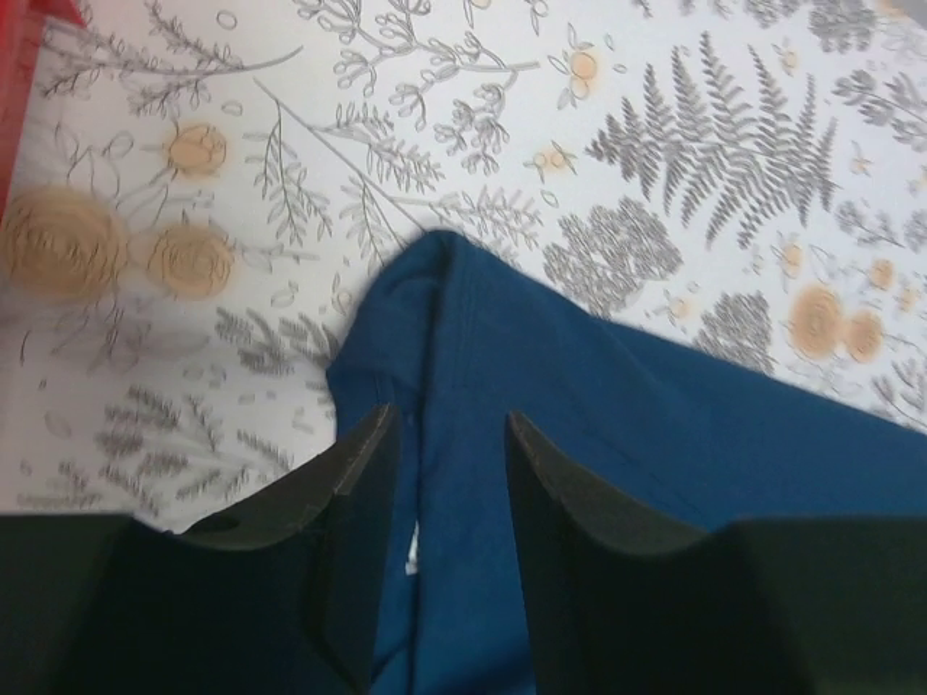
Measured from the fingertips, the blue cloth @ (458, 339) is 9 cm away.
